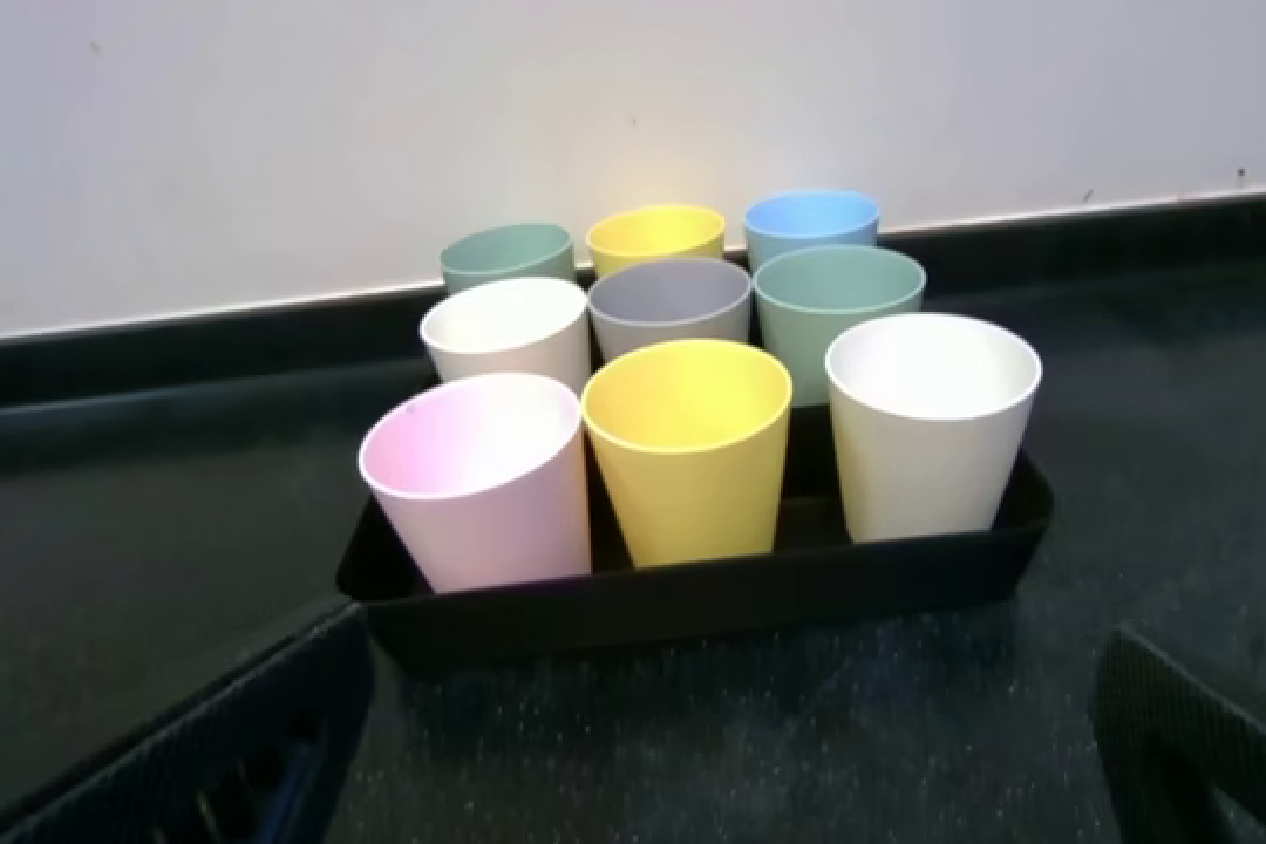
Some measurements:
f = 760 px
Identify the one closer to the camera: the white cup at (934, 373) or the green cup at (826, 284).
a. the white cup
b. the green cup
a.
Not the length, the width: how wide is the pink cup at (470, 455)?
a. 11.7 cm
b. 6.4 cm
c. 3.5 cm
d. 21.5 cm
b.
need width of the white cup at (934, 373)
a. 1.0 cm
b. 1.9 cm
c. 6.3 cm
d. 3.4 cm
c.
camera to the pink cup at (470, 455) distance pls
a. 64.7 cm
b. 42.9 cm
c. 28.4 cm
c.
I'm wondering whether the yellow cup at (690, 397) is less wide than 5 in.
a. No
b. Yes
b.
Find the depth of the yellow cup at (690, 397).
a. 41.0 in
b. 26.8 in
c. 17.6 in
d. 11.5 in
d.
